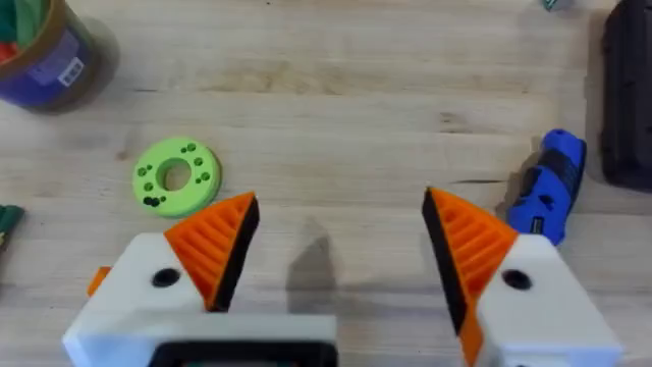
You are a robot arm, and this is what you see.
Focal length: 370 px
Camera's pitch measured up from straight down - 16°
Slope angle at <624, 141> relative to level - 86°
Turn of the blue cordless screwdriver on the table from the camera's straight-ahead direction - 33°
